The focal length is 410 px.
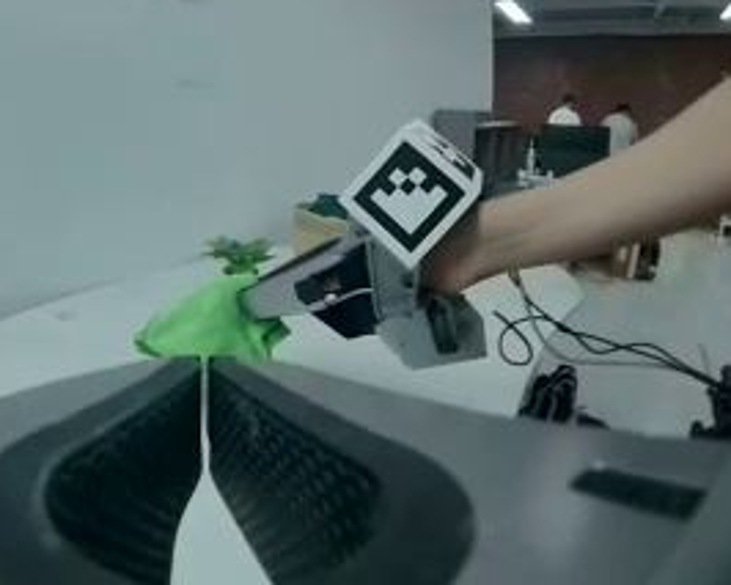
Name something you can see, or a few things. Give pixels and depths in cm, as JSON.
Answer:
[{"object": "cloth", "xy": [212, 319], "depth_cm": 34.0}]

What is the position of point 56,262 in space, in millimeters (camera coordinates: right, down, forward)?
(-415, -16, 472)

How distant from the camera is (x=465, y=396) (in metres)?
0.480

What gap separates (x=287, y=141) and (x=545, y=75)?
487.1 centimetres

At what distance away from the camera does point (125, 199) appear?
1.753 ft

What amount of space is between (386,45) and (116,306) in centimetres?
99.1

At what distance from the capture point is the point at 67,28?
359 mm

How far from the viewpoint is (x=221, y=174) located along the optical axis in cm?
68.5

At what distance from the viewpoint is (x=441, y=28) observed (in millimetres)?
1374

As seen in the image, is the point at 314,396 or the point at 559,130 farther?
the point at 559,130

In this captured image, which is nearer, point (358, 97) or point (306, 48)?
point (306, 48)

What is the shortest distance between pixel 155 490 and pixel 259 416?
3.1 centimetres

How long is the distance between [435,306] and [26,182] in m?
0.493

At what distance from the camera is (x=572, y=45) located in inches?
172.13

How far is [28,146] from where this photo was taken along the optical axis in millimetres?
379

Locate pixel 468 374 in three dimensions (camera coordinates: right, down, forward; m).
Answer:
(0.117, 0.094, 0.516)

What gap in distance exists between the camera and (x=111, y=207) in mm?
519

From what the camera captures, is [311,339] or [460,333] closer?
[460,333]
